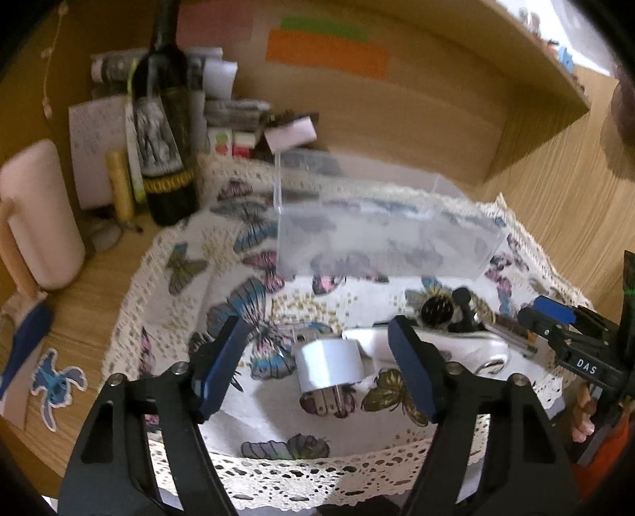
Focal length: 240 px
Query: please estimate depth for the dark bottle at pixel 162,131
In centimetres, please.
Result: 19.0 cm
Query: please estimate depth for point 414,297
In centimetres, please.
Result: 23.4 cm
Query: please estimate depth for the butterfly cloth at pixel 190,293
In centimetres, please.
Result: 18.6 cm
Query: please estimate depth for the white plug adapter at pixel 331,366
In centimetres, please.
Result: 13.0 cm
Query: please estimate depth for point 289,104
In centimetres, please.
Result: 35.8 cm
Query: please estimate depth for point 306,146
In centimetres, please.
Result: 35.8 cm
